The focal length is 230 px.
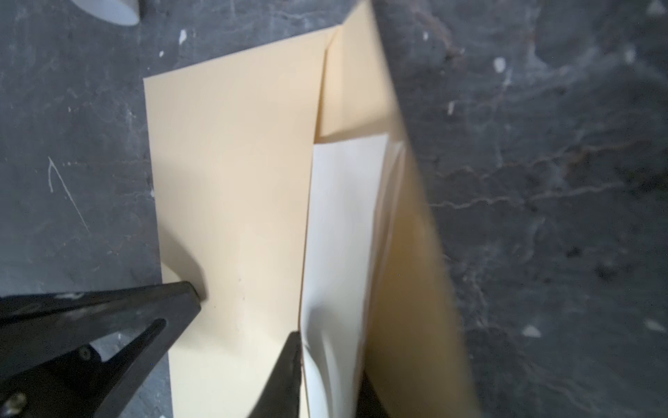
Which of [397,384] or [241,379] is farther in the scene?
[241,379]

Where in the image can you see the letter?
(342,217)

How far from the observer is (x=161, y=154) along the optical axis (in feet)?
0.416

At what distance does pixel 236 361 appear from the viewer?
121 mm

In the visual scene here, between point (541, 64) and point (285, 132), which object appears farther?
point (285, 132)

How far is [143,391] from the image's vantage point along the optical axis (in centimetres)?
16.0

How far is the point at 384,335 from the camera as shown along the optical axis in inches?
3.36

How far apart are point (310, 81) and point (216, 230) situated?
7.8cm

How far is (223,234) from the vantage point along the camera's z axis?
115 millimetres

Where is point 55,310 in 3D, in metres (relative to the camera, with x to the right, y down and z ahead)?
(-0.106, 0.038, 0.093)

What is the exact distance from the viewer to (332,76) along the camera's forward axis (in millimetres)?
86

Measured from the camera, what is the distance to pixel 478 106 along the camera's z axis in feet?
0.236

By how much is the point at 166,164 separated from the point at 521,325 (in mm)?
166

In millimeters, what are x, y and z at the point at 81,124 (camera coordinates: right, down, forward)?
(-156, -52, 154)

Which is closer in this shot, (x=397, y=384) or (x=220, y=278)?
(x=397, y=384)

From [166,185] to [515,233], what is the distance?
0.156m

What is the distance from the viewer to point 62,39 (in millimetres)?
151

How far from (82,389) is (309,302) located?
0.350 feet
